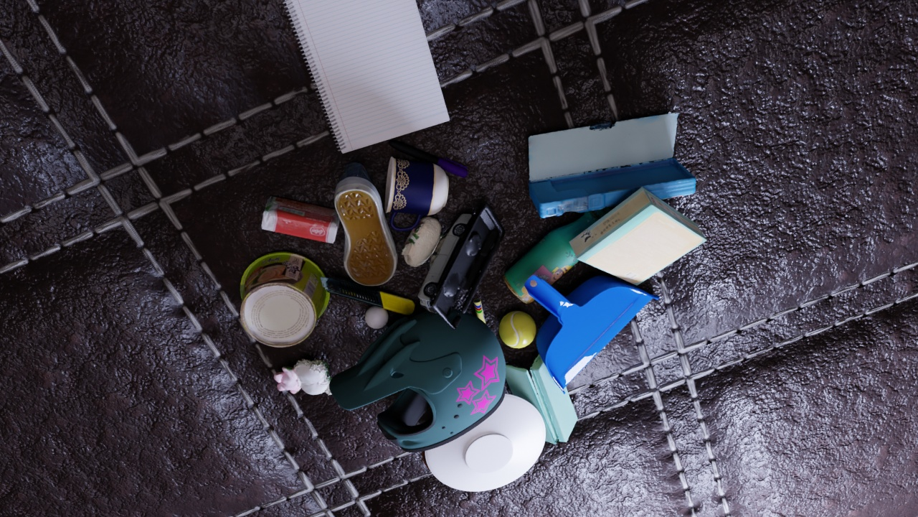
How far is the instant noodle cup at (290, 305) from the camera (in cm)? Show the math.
Edge pixels: (285, 251), (285, 347)
True size ~ 15.6 cm
Apparent size = 347 - 251 = 96 px
Focal length ~ 660 px
Distance = focal length * true size / apparent size = 660 * 15.6 / 96 = 107.2 cm
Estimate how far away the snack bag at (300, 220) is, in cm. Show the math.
Edge pixels: (263, 211), (338, 227)
True size ~ 11.9 cm
Apparent size = sqrt((338 - 263)**2 + (227 - 211)**2) = 77 px
Distance = focal length * true size / apparent size = 660 * 11.9 / 77 = 102.0 cm
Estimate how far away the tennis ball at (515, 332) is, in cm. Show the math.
Edge pixels: (518, 310), (517, 349)
True size ~ 6.8 cm
Apparent size = sqrt((518 - 517)**2 + (349 - 310)**2) = 39 px
Distance = focal length * true size / apparent size = 660 * 6.8 / 39 = 115.1 cm
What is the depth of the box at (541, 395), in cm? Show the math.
Edge pixels: (511, 365), (565, 442)
True size ~ 17.8 cm
Apparent size = sqrt((565 - 511)**2 + (442 - 365)**2) = 94 px
Distance = focal length * true size / apparent size = 660 * 17.8 / 94 = 125.0 cm
